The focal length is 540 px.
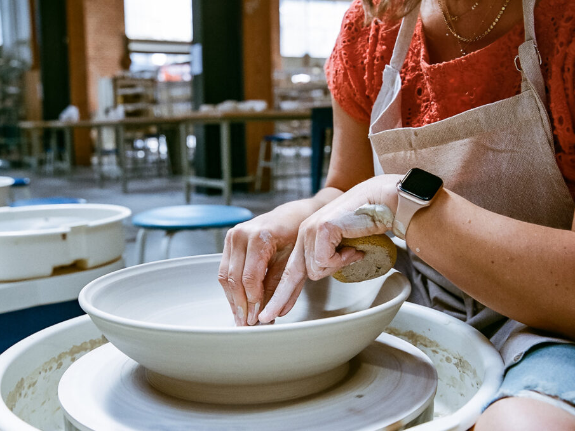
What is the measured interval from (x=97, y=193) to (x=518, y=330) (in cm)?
628

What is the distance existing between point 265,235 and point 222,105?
14.0 ft

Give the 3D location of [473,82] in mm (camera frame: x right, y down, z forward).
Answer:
(283, -204, 829)

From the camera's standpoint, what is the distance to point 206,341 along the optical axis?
50 centimetres

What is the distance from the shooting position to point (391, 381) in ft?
2.05

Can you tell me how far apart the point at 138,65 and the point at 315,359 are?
1206 cm

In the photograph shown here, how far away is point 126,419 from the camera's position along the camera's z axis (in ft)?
1.79

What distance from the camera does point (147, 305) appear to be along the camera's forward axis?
754 millimetres

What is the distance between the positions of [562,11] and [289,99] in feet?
22.1

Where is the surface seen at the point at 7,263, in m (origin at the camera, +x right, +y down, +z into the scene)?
(-0.49, 0.08, 0.94)

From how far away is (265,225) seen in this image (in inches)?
28.5

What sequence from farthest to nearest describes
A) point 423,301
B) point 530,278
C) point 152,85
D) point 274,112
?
point 152,85 > point 274,112 > point 423,301 > point 530,278

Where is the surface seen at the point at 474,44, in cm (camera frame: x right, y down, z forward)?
(30, -28, 88)

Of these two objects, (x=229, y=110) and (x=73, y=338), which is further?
(x=229, y=110)

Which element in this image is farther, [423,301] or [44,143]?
[44,143]

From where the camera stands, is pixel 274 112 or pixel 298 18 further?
pixel 298 18

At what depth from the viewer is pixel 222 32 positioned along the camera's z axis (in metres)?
5.98

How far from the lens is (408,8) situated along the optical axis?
2.94ft

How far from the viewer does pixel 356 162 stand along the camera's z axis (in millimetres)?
1061

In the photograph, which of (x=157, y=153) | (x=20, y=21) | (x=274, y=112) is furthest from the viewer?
(x=20, y=21)

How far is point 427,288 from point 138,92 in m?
7.24

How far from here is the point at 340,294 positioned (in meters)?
0.78

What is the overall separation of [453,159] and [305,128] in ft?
25.4
